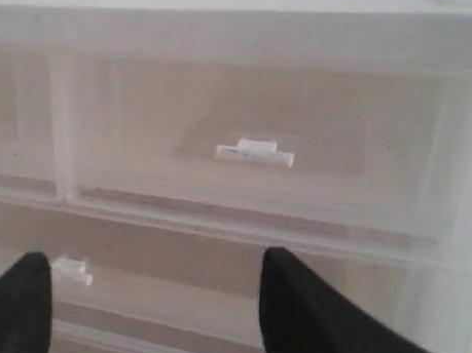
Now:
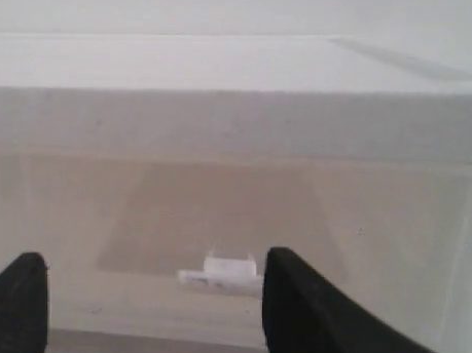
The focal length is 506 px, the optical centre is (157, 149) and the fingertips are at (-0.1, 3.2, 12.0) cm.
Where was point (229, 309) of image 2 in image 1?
[256, 181]
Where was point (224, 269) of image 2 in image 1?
[252, 145]
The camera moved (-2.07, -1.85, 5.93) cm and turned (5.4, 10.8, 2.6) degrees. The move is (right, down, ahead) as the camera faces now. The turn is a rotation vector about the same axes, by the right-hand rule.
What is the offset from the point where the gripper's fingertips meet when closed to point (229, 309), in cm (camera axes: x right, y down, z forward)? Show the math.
Match in image 1: (256, 181)
Lens distortion: small
With the camera's turn undone = (256, 181) rotated by (-5.4, -10.8, -2.6) degrees = (162, 226)
Disparity in y = 226 - 309 = -83 px
Pixels from centre = 226 - 149 = 77 px
Depth = (focal length × move down - pixels from centre × move ahead) / disparity = (506 × (-1.85) - 77 × 5.93) / (-83) = (-936.1 - 456.61) / (-83) = -1392.71 / (-83) = 16.8 cm
Right of the camera = (x - centre x) × depth / focal length = (229 - 157) × 16.8 / 506 = 2.4 cm
Down from the camera = (y - centre y) × depth / focal length = (309 - 149) × 16.8 / 506 = 5.3 cm
From the fingertips = (right, down, depth) - fingertips = (2.4, 5.3, 16.8) - (-0.1, 3.2, 12.0) = (2.5, 2.1, 4.8) cm
Would the fingertips close on that exact spot? no
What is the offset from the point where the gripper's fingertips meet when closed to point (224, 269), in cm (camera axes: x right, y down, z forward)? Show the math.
Match in image 1: (252, 145)
Lens distortion: small
With the camera's turn undone = (252, 145) rotated by (-5.4, -10.8, -2.6) degrees = (156, 190)
Disparity in y = 190 - 269 = -79 px
Pixels from centre = 190 - 149 = 41 px
Depth = (focal length × move down - pixels from centre × move ahead) / disparity = (506 × (-1.85) - 41 × 5.93) / (-79) = (-936.1 - 243.13) / (-79) = -1179.23 / (-79) = 14.9 cm
Right of the camera = (x - centre x) × depth / focal length = (224 - 157) × 14.9 / 506 = 2.0 cm
Down from the camera = (y - centre y) × depth / focal length = (269 - 149) × 14.9 / 506 = 3.5 cm
From the fingertips = (right, down, depth) - fingertips = (2.0, 3.5, 14.9) - (-0.1, 3.2, 12.0) = (2.1, 0.3, 2.9) cm
Would the fingertips close on that exact spot? no
